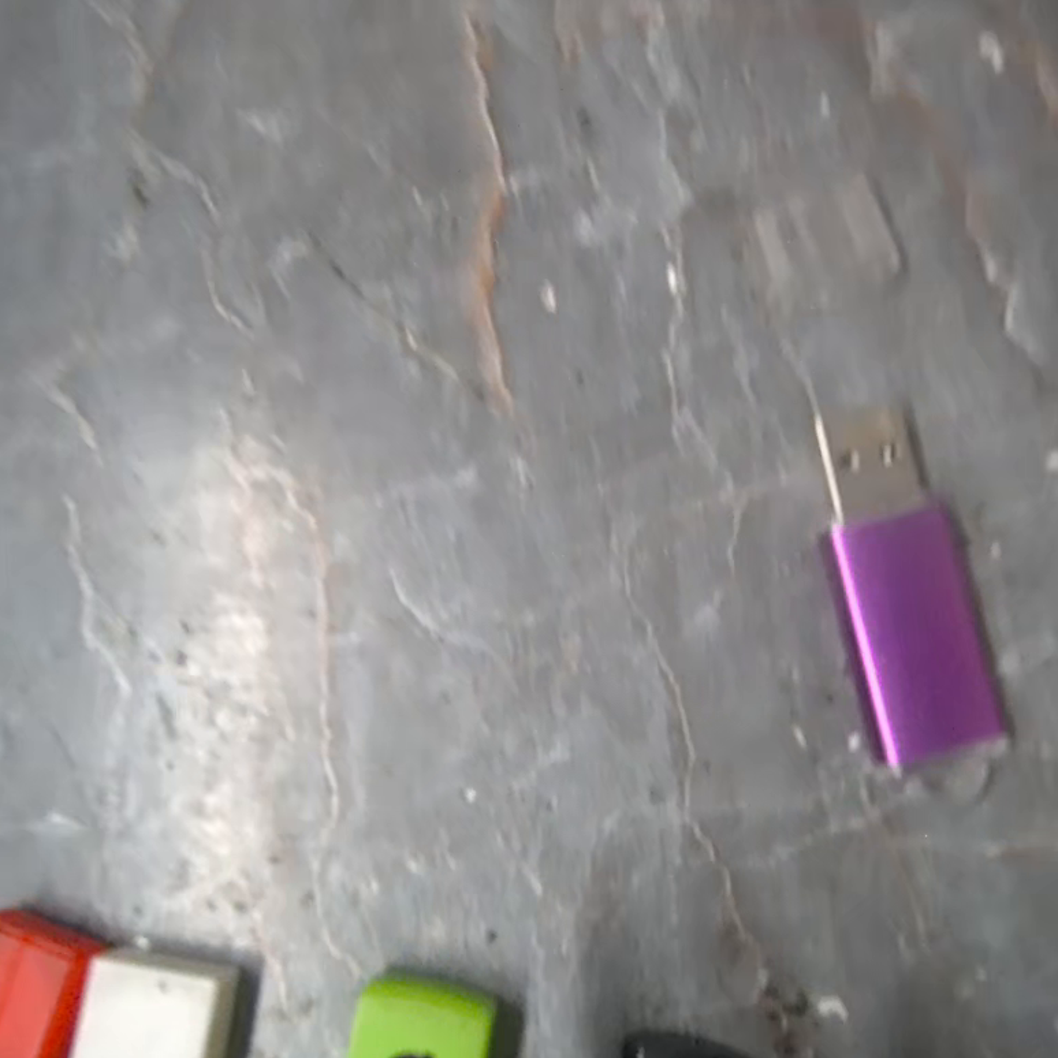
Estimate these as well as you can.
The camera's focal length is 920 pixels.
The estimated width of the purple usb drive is 1.8 centimeters.
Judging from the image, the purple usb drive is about 4.6 centimeters long.
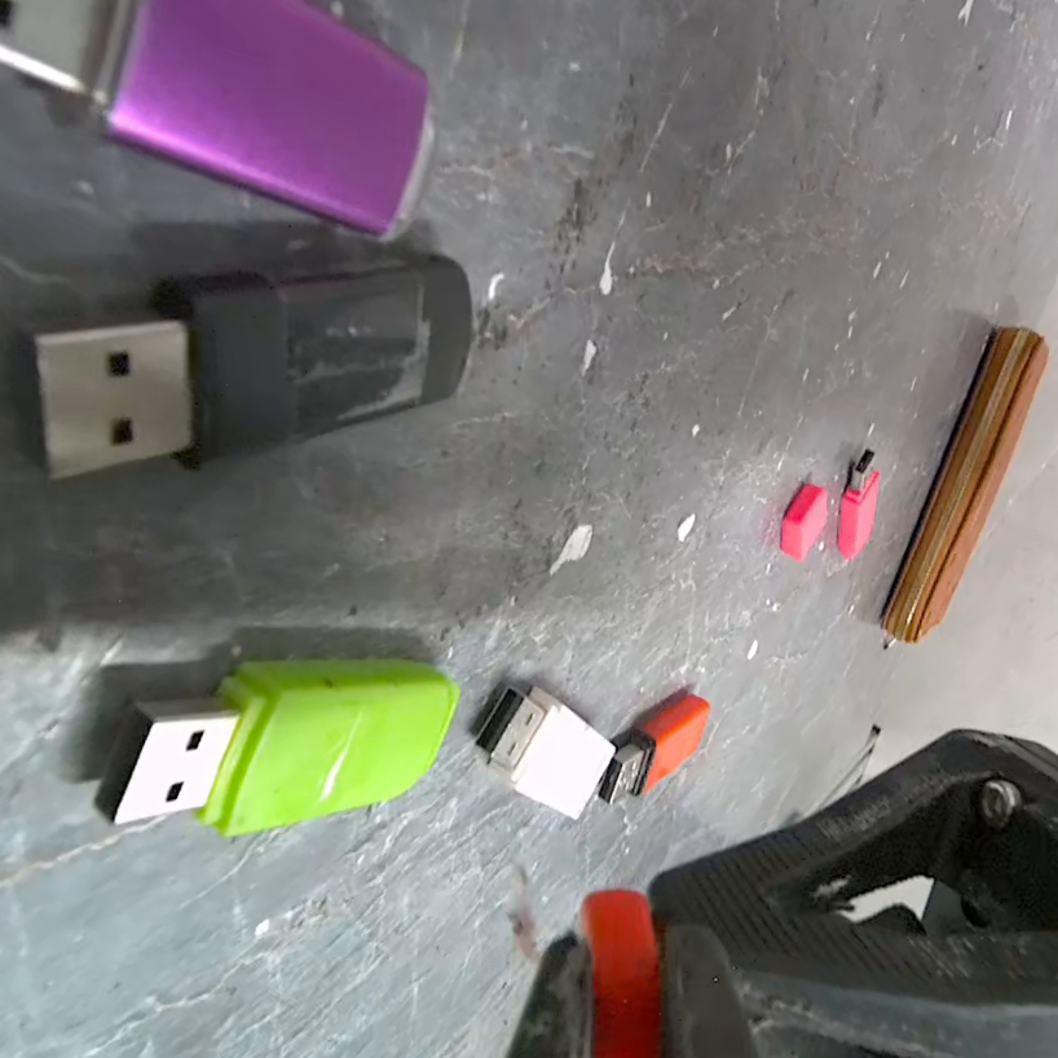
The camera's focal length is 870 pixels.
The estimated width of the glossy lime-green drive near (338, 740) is 2.0 centimeters.
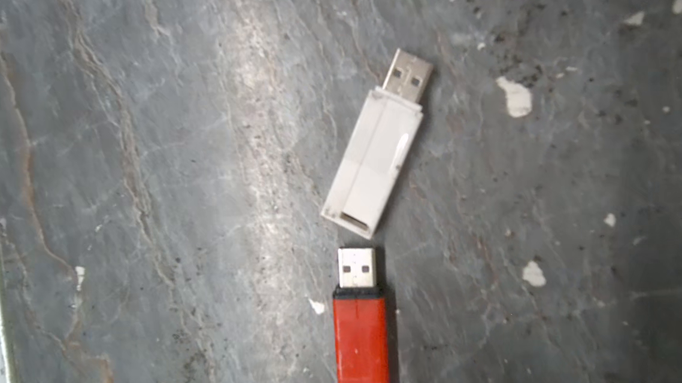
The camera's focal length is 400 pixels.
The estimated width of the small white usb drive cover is 1.8 centimeters.
